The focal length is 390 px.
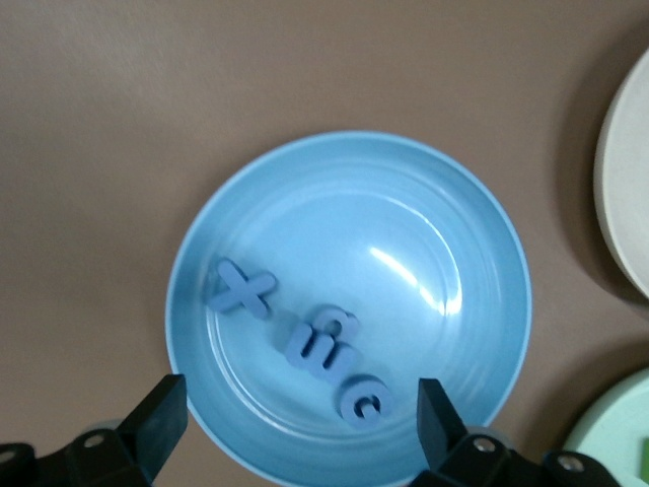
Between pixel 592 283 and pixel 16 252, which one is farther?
pixel 592 283

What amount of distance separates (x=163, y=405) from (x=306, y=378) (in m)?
0.111

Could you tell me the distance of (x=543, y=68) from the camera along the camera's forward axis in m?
0.233

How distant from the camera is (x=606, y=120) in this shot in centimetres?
22.5

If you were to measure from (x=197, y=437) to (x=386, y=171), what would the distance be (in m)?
0.188

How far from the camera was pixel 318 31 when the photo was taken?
0.704 ft

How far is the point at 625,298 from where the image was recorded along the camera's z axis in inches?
10.07

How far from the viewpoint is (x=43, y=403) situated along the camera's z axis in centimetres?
21.6

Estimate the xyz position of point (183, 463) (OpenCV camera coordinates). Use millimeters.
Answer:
(-85, 127, 229)

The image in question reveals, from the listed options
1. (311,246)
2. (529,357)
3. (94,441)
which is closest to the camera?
(94,441)

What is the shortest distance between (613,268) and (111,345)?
310 millimetres

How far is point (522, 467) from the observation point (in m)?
0.103

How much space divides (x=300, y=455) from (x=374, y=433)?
0.046m

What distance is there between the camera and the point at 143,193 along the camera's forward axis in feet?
0.694

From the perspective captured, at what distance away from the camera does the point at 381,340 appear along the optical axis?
232mm

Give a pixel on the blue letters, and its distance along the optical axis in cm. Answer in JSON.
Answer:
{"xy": [325, 350], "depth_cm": 21.3}

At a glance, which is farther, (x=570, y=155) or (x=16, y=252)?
(x=570, y=155)

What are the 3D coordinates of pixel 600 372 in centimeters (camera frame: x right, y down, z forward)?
(18.2, 8.3, 25.9)
